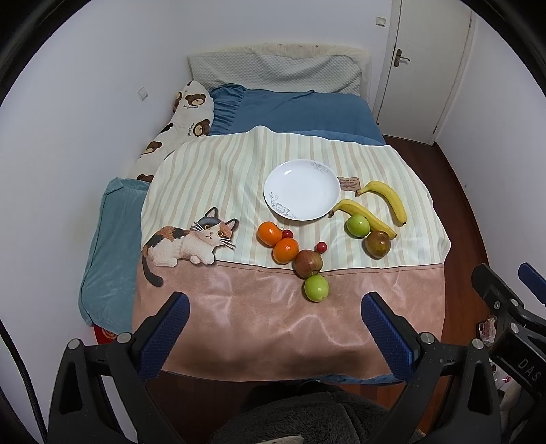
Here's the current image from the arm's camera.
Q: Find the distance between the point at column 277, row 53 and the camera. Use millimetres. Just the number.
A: 1182
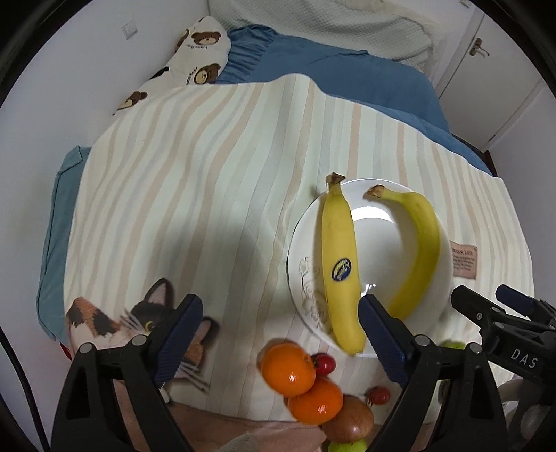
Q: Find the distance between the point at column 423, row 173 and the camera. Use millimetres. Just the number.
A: 253
